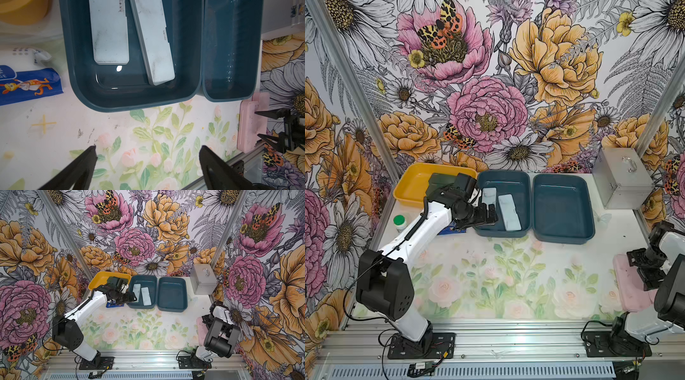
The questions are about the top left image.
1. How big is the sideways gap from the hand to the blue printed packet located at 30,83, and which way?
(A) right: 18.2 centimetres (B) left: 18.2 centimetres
B
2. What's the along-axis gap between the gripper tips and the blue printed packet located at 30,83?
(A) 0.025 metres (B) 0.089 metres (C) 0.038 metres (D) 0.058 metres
B
